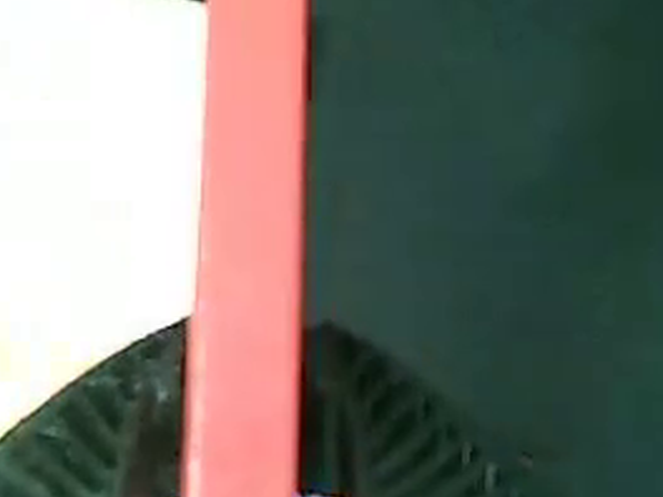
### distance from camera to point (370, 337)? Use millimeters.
243

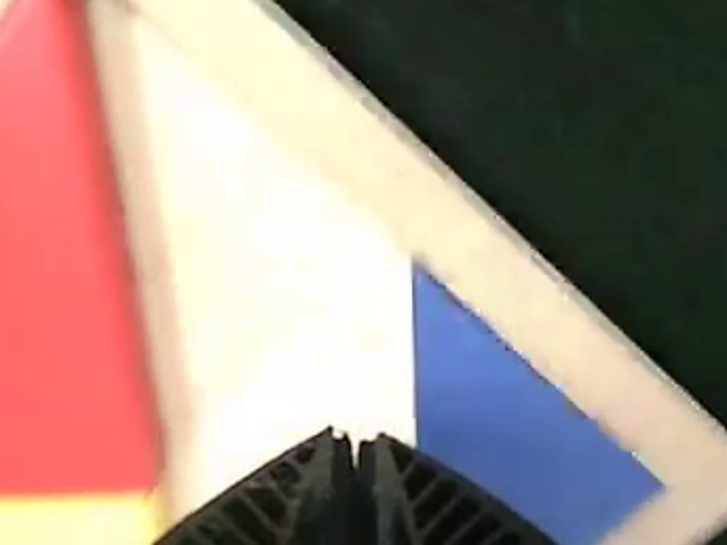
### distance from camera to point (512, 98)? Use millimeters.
122

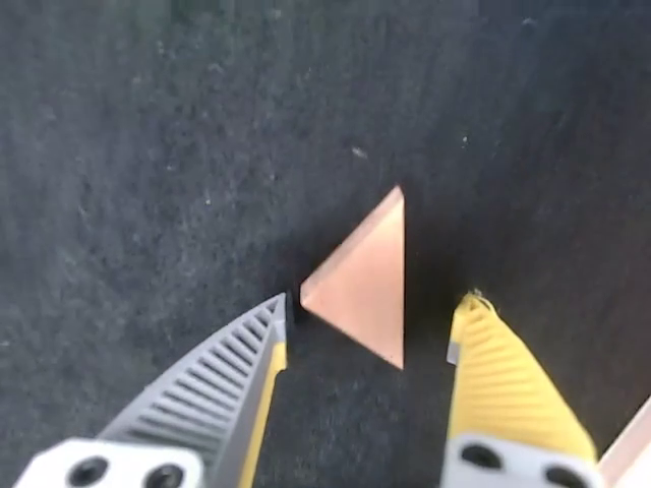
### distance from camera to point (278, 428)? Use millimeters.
134

